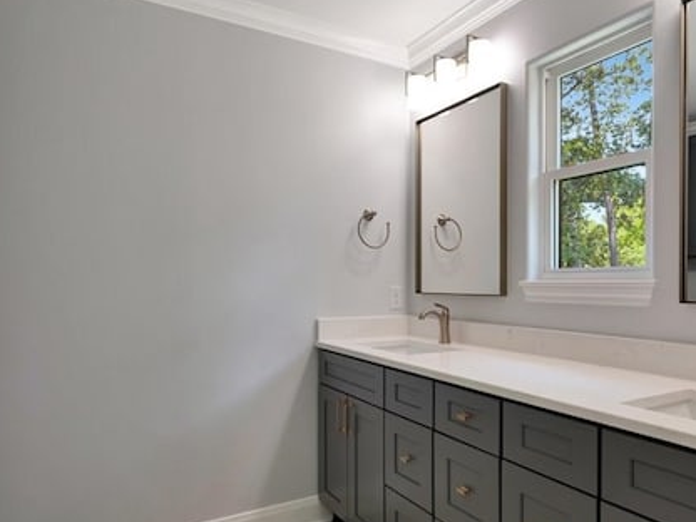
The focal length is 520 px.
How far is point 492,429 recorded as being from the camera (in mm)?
1548

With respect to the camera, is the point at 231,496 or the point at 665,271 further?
the point at 231,496

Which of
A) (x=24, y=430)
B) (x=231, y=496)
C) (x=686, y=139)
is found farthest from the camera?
(x=231, y=496)

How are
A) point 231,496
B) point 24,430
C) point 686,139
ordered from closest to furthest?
point 686,139, point 24,430, point 231,496

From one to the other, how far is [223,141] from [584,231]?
164 cm

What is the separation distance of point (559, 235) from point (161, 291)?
5.70ft

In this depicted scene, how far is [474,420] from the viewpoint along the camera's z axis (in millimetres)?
1622

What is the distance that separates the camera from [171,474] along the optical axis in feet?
7.52

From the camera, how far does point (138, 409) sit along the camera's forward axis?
2240 mm

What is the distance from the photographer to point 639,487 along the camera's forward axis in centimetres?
114

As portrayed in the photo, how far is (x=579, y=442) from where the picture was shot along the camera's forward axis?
1.28 meters

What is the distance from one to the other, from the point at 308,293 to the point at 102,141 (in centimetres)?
114

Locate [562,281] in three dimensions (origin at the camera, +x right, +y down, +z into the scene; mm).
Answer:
(872, 86, 2091)

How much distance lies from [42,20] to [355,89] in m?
1.43

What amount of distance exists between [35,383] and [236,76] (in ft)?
5.20

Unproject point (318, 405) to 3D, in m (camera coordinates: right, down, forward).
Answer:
(-0.15, 0.74, 2.65)

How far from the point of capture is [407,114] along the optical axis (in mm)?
2957

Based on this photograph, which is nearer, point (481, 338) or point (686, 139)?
point (686, 139)

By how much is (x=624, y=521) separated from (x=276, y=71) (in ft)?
7.55

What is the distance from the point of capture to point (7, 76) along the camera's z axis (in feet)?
6.67

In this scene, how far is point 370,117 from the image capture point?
284cm

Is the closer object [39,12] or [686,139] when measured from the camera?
[686,139]

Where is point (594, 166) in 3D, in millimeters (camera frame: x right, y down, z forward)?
(969, -369, 2031)
